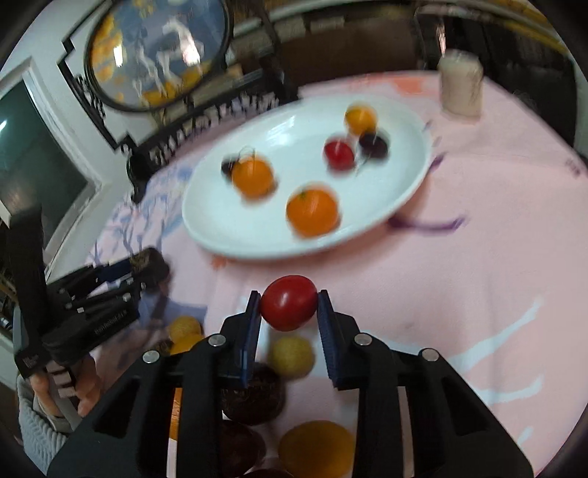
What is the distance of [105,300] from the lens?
0.395 feet

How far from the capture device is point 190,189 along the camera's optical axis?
235mm

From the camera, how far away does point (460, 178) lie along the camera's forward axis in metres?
0.15

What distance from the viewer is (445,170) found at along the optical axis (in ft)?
0.54

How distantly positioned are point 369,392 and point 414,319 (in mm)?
79

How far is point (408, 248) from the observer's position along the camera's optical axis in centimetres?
14.1

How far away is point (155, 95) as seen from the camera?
0.31 metres

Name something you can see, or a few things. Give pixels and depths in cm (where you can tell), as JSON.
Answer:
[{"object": "white plate", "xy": [404, 184]}, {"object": "red tomato", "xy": [289, 302], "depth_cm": 11.2}]

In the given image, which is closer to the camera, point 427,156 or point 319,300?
point 319,300

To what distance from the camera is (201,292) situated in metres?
0.18

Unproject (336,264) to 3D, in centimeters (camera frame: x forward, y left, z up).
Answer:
(15.6, -3.2, -1.7)

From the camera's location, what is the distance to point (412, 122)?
17.6 cm

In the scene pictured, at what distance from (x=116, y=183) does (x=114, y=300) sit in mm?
1327

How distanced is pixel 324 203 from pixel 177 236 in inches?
7.26

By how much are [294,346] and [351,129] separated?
0.22 metres

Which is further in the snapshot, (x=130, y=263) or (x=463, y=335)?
(x=130, y=263)

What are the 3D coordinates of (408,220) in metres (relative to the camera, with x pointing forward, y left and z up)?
(0.154, -0.089, 0.015)

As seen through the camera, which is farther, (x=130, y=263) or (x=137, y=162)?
(x=137, y=162)
